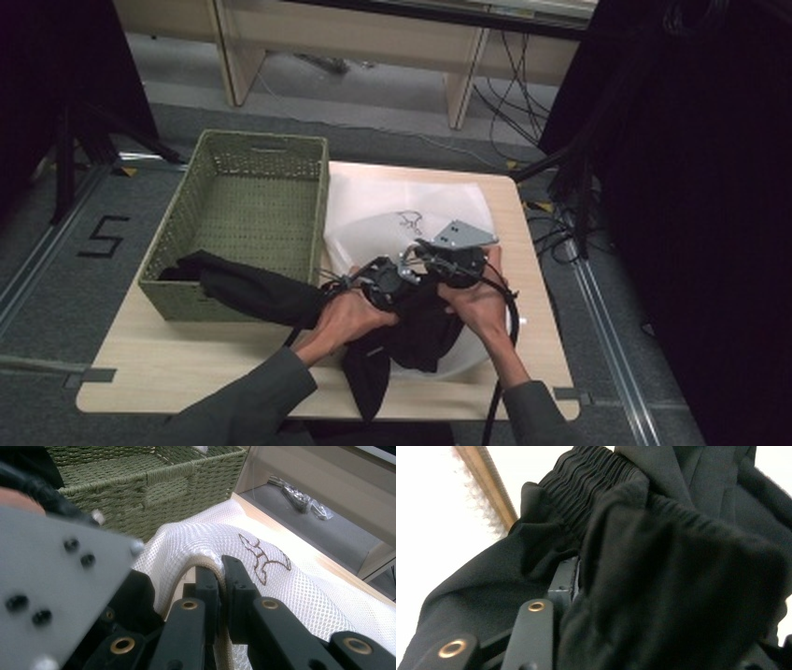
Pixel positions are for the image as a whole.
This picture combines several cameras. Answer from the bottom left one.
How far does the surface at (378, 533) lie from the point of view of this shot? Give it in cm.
103.9 cm
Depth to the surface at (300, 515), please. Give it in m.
1.550 m
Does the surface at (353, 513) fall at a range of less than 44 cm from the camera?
No
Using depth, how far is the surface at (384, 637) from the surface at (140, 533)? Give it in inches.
15.8 in
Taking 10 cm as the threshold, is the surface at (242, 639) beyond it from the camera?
No
